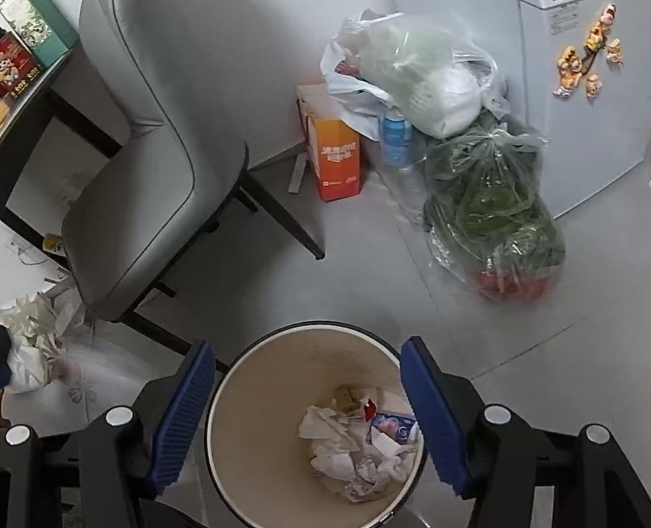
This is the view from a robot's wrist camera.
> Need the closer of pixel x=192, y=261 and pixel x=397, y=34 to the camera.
It's pixel x=397, y=34.
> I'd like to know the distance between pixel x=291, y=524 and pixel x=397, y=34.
They're about 75.4 centimetres apart.
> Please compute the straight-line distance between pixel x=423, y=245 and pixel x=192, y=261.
It's about 69.5 centimetres.
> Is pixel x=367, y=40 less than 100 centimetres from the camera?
Yes.
